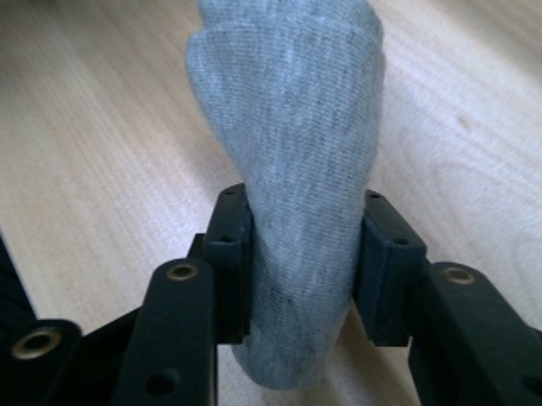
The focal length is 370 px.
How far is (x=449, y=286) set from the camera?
6.6 cm

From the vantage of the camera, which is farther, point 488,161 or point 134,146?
point 134,146

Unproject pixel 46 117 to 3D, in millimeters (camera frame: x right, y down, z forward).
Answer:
(-94, -36, 153)

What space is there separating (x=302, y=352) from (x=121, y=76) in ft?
0.420

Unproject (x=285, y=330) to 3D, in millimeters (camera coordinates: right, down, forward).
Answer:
(3, 28, 82)

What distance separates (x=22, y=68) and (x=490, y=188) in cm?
19.2

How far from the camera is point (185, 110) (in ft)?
0.454

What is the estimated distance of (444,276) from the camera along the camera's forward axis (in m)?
0.069

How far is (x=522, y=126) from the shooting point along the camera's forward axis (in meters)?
0.109

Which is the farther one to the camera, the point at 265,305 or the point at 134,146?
the point at 134,146

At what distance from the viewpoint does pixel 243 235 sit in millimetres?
78

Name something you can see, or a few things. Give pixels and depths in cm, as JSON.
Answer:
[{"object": "folded grey sock", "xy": [292, 170], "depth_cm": 7.4}]

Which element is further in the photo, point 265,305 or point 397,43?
point 397,43

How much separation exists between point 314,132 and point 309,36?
1.8 centimetres

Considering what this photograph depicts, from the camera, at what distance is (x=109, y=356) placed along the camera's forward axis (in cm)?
6.2

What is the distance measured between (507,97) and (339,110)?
7.4 cm

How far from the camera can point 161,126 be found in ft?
0.457

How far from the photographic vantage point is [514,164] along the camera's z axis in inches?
4.21
